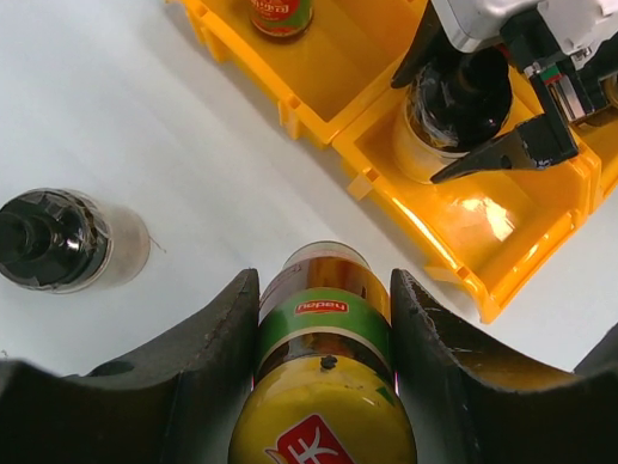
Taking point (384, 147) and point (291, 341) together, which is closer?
point (291, 341)

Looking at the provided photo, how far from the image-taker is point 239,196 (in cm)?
38.3

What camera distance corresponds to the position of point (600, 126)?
365 millimetres

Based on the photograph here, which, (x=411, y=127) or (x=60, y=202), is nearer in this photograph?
(x=60, y=202)

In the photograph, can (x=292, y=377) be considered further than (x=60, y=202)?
No

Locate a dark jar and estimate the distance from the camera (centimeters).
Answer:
(463, 98), 25.5 centimeters

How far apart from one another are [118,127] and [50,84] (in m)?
0.065

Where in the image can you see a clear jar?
(49,240)

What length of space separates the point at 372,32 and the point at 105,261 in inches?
10.68

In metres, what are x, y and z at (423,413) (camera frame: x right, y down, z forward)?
(0.024, 0.038, 0.097)

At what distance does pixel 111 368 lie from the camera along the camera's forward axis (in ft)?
0.251

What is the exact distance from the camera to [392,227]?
0.385 metres

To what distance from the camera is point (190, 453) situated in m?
0.074

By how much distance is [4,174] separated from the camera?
1.236 feet

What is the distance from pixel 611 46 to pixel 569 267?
0.244 metres

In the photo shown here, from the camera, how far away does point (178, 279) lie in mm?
377

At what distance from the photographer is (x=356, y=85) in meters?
0.391

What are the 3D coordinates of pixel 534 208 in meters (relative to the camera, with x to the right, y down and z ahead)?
(0.192, -0.021, 0.386)
